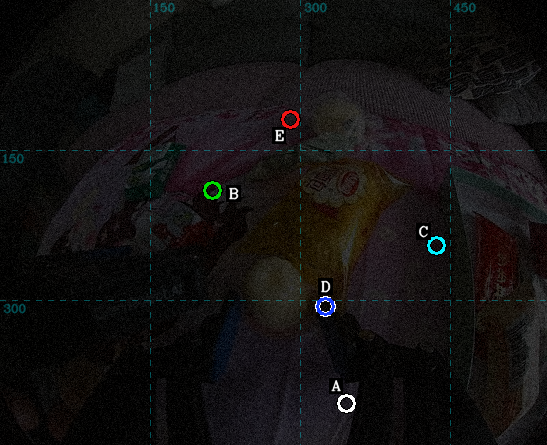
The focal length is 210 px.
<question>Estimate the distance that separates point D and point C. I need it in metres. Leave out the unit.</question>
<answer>0.10</answer>
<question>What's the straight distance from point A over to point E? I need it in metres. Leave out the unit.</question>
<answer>0.29</answer>
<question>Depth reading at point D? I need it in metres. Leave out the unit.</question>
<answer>0.10</answer>
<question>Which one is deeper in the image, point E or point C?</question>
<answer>point E</answer>
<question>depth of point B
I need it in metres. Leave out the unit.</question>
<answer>0.18</answer>
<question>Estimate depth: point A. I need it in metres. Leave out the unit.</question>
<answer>0.08</answer>
